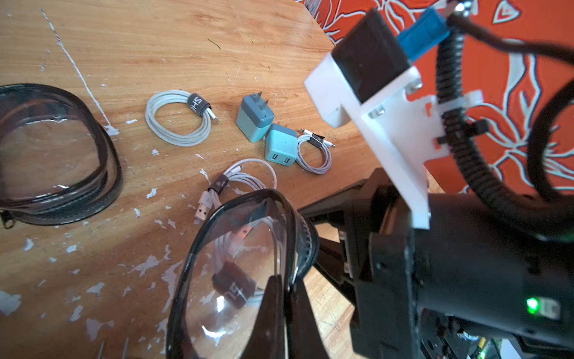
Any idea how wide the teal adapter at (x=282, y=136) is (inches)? roughly 1.8 in
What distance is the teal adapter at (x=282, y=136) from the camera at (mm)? It's 276 mm away.
